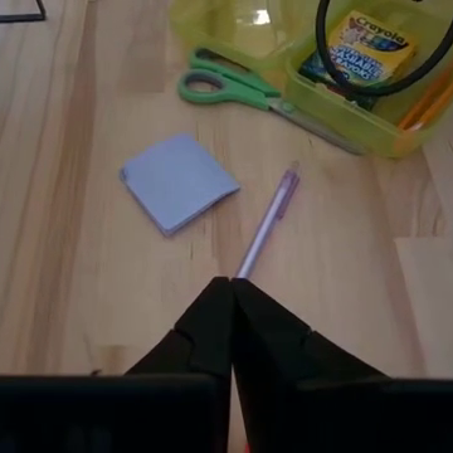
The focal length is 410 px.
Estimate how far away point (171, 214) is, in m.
0.323
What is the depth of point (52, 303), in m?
0.300
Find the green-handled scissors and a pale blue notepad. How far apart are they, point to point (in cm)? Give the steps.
Green-handled scissors: pixel (240, 87), depth ~ 38.8 cm
Pale blue notepad: pixel (176, 180), depth ~ 33.8 cm
Difference across the image ~ 11.2 cm
Depth difference = 38.8 - 33.8 = 5.0 cm
Straight-line distance = sqrt(difference across the image**2 + depth difference**2) = sqrt(11.2**2 + 5.0**2) = 12.3 cm
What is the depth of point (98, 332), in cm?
28.9
